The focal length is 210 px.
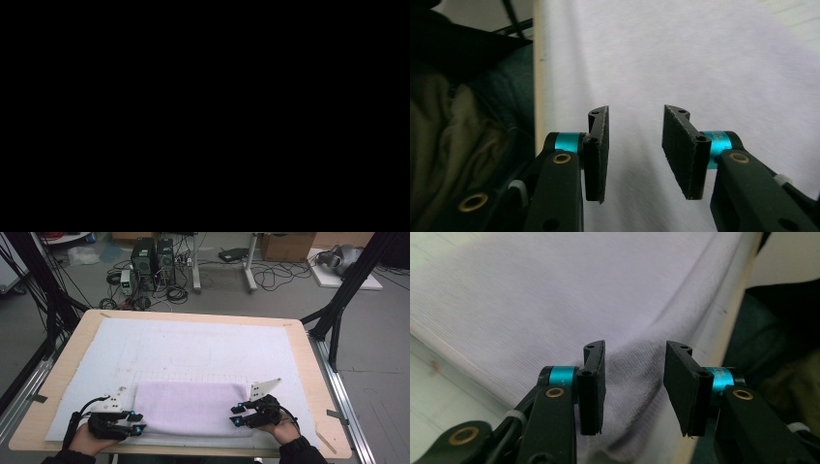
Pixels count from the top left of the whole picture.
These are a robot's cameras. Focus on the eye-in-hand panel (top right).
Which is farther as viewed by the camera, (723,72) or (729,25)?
(729,25)

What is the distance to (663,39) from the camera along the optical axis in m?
0.191

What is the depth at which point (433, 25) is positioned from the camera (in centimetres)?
28.6

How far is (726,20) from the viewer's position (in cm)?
18.4

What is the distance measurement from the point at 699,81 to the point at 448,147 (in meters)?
0.284

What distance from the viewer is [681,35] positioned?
0.188 m

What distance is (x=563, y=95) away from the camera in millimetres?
184

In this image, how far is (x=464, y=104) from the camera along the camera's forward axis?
0.896 feet

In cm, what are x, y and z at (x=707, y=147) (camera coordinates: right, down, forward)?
(3.2, 1.1, 7.2)

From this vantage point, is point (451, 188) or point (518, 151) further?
point (518, 151)

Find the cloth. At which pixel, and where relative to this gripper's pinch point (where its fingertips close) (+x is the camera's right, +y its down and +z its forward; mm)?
[700, 58], offset (61, -53, 58)

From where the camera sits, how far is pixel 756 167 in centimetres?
6.3

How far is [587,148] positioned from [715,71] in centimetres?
13.2

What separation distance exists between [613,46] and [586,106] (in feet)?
0.230

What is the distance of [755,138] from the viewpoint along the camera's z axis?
0.131 m

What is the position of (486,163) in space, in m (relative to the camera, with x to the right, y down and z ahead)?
(-0.165, 0.062, 0.269)

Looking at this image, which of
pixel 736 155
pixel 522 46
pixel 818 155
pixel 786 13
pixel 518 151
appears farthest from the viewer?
pixel 522 46

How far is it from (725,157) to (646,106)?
0.095 metres
